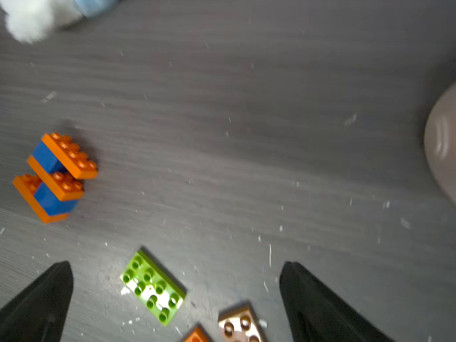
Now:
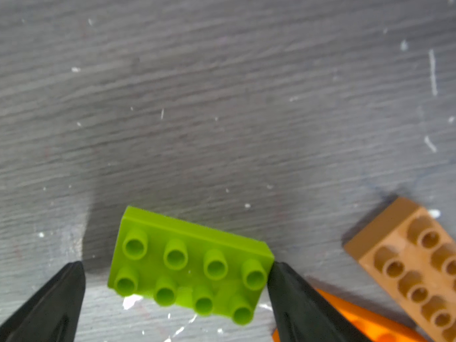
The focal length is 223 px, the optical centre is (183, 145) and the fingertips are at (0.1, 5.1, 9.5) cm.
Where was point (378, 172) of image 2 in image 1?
[240, 288]
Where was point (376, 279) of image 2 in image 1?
[222, 336]
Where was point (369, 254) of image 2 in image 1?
[222, 322]
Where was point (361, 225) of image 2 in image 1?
[227, 310]
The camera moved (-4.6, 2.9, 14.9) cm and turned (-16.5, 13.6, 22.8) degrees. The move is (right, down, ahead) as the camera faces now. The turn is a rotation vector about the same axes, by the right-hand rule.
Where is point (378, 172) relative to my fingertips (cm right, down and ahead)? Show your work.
Same point in image 1: (240, 288)
Lens distortion: small
Without the rotation = (240, 288) rotated by (16.5, -13.6, -22.8) degrees = (215, 189)
Parallax in x = 215 - 378 = -163 px
Pixels from centre = 215 - 183 = 32 px
Depth = (focal length × move right - pixels from centre × move ahead) / parallax = (223 × (-4.6) - 32 × 14.9) / (-163) = (-1025.8 - 476.8) / (-163) = -1502.6 / (-163) = 9.2 cm
Right of the camera = (x - centre x) × depth / focal length = (378 - 183) × 9.2 / 223 = 8.0 cm
Down from the camera = (y - centre y) × depth / focal length = (172 - 145) × 9.2 / 223 = 1.1 cm
From the fingertips = (right, down, depth) - fingertips = (8.0, 1.1, 9.2) - (0.1, 5.1, 9.5) = (7.9, -4.0, -0.3) cm
Between the fingers? no
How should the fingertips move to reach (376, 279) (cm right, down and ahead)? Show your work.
Same point in image 1: (222, 336)
Lens distortion: small
Without the rotation = (222, 336) rotated by (16.5, -13.6, -22.8) degrees = (214, 227)
Parallax in x = 214 - 376 = -162 px
Pixels from centre = 214 - 183 = 31 px
Depth = (focal length × move right - pixels from centre × move ahead) / parallax = (223 × (-4.6) - 31 × 14.9) / (-162) = (-1025.8 - 461.9) / (-162) = -1487.7 / (-162) = 9.2 cm
Right of the camera ≈ 8.0 cm
Down from the camera ≈ 5.2 cm
From the fingertips = (right, down, depth) - fingertips = (8.0, 5.2, 9.2) - (0.1, 5.1, 9.5) = (7.9, 0.1, -0.3) cm
Between the fingers? no
